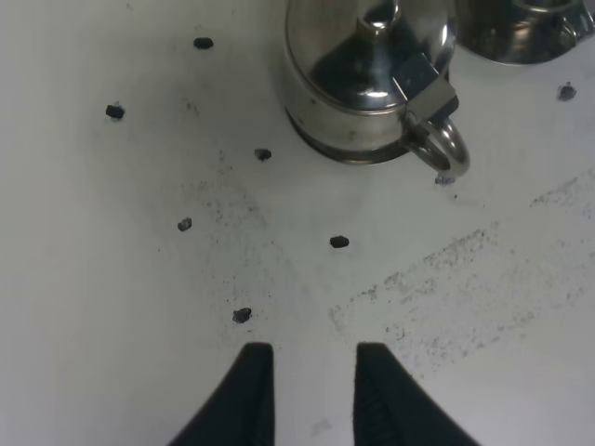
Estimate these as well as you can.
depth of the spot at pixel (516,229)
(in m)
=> The camera is 0.312 m from the spot at pixel (516,229).
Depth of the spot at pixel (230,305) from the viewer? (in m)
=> Depth: 0.318 m.
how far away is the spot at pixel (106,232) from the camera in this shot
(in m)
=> Around 0.326 m.
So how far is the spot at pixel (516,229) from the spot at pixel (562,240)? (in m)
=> Roughly 0.025 m in a straight line.
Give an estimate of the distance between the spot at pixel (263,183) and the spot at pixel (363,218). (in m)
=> Looks like 0.061 m.
